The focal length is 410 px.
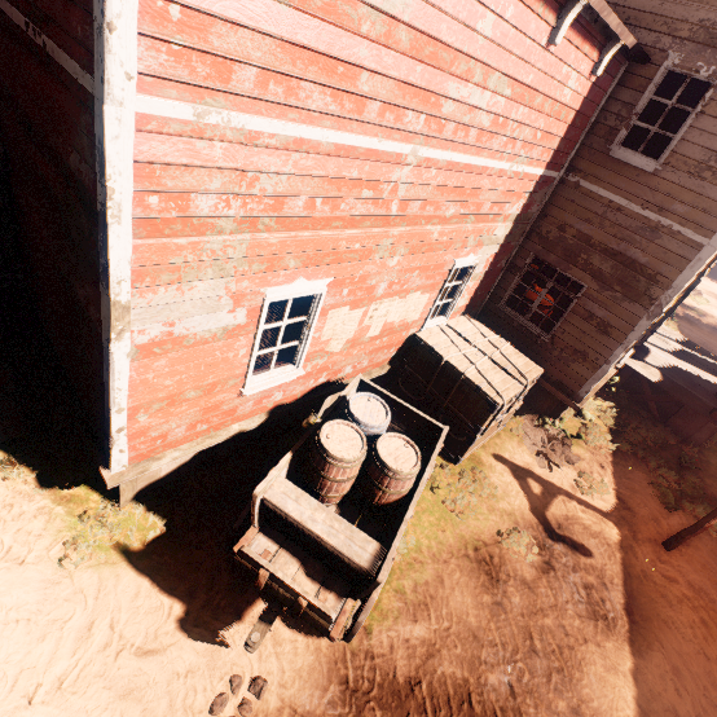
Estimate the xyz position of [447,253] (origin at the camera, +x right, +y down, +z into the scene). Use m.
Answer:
(1.51, -1.81, 6.94)

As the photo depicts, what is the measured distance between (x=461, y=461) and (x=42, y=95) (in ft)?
26.2

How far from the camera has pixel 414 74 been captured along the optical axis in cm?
400

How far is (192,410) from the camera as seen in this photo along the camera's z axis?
513 centimetres

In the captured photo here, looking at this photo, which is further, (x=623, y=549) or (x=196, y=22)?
(x=623, y=549)

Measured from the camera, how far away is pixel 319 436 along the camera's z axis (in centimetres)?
503

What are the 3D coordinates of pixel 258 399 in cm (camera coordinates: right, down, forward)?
(-143, 56, 598)

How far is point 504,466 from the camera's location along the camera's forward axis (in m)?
8.64

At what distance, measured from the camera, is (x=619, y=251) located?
8071mm

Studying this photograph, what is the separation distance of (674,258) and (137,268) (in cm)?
876

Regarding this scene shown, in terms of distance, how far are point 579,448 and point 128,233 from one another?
1022cm

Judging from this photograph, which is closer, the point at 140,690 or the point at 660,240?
the point at 140,690

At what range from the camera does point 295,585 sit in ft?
13.6

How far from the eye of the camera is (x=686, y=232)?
287 inches

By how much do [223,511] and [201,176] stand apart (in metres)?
4.63

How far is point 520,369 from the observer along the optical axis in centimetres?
825

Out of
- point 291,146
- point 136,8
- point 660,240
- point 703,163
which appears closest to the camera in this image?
point 136,8

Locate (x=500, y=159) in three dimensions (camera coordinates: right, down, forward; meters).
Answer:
(2.15, -3.03, 6.12)

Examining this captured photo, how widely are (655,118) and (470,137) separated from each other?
19.0 ft

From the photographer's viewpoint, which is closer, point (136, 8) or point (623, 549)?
point (136, 8)

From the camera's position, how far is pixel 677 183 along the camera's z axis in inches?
283

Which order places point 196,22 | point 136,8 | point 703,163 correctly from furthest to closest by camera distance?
point 703,163, point 196,22, point 136,8

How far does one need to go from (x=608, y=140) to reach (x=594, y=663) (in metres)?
8.80
